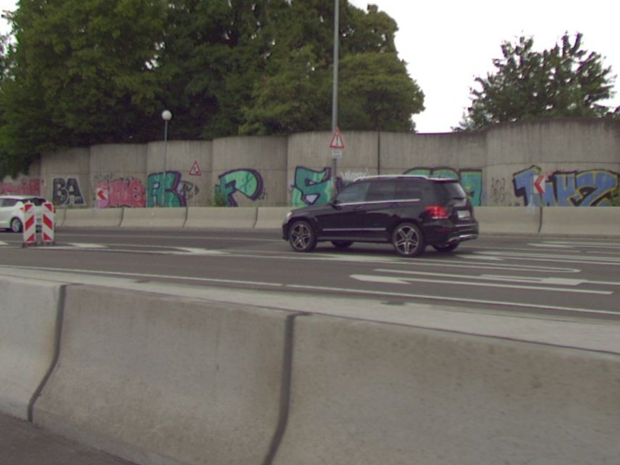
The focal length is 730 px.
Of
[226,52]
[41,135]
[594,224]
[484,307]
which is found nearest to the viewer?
[484,307]

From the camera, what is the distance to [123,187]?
3892cm

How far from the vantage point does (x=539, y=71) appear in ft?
110

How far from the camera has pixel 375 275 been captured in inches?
474

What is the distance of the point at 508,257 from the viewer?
574 inches

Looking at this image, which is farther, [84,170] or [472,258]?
[84,170]

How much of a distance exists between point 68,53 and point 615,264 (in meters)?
32.7

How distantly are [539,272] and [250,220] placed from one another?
1634cm

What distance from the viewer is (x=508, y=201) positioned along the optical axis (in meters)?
13.7

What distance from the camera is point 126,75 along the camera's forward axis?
38158mm

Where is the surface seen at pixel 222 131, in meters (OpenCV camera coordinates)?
(-4.47, -4.99, 36.67)

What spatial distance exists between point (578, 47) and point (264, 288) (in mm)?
26367

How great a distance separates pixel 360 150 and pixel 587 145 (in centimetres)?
910

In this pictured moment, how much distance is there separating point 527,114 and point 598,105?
723cm

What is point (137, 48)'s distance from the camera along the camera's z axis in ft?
136

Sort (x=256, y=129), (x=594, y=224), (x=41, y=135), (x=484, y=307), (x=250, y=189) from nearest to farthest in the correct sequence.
(x=484, y=307), (x=594, y=224), (x=256, y=129), (x=250, y=189), (x=41, y=135)

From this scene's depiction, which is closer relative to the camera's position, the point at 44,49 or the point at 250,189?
the point at 250,189

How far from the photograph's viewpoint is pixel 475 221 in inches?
550

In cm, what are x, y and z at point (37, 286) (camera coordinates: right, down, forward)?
(-440, 84, 1162)

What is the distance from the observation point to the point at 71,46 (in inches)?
1438

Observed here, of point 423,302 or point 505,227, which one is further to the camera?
point 505,227

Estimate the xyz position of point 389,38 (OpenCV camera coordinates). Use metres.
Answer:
(5.54, -13.17, 50.37)

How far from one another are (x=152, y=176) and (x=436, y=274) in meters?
27.2
